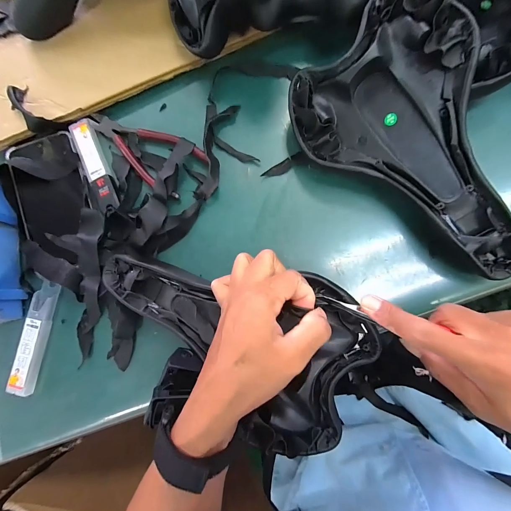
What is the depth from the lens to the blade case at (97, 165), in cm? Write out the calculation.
Edges: (82, 119), (114, 208)
Physical size parallel to the image plane ≈ 11.1 cm
Size in pixels = √((114 − 82)² + (208 − 119)²) = 95 px
Focal length ≈ 270 px
Distance = focal length × physical size / size in pixels = 270 × 11.1 / 95 = 31.5 cm
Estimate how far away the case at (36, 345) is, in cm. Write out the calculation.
Edges: (50, 282), (18, 396)
Physical size parallel to the image plane ≈ 13.1 cm
Size in pixels = √((50 − 18)² + (396 − 282)²) = 118 px
Distance = focal length × physical size / size in pixels = 270 × 13.1 / 118 = 30.0 cm
